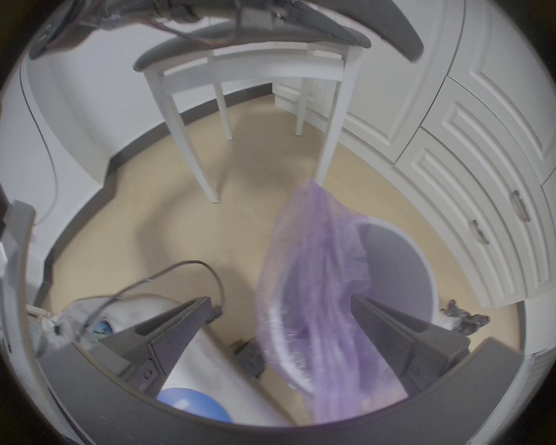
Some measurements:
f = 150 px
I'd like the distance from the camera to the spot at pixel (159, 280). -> 37.3 cm
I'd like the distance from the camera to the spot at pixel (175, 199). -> 50.2 cm
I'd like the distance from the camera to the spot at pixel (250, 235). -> 43.9 cm
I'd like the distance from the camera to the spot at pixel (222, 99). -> 47.8 cm
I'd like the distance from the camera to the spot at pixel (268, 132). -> 68.1 cm
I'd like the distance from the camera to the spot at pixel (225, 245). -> 42.4 cm
